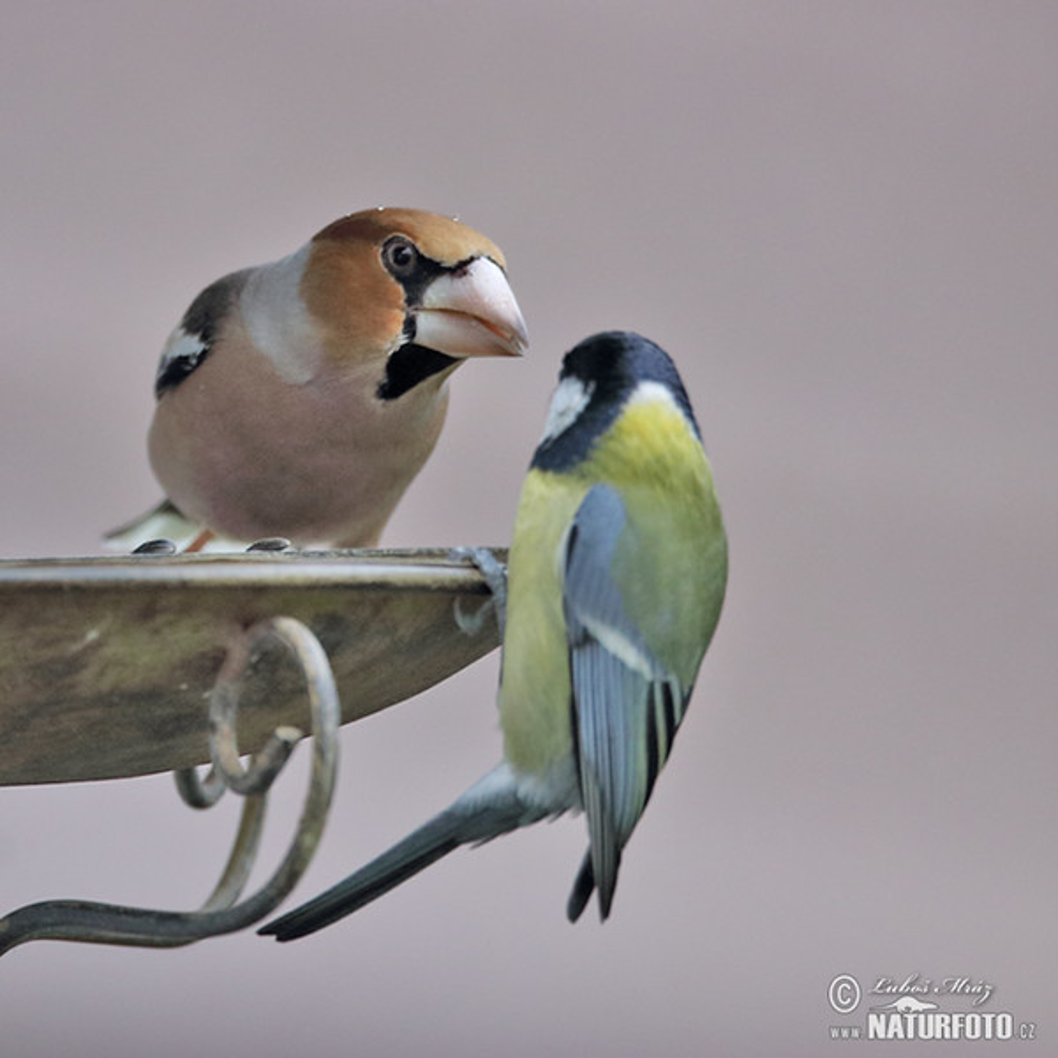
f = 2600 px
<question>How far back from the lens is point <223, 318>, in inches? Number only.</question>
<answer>24.1</answer>
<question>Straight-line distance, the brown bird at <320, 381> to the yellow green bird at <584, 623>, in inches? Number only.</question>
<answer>5.3</answer>
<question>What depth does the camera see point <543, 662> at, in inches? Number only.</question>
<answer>18.4</answer>
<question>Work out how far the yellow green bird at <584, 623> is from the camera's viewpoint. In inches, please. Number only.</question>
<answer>18.3</answer>
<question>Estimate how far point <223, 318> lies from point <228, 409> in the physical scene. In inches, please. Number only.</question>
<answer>1.4</answer>
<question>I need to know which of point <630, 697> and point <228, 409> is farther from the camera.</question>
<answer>point <228, 409></answer>
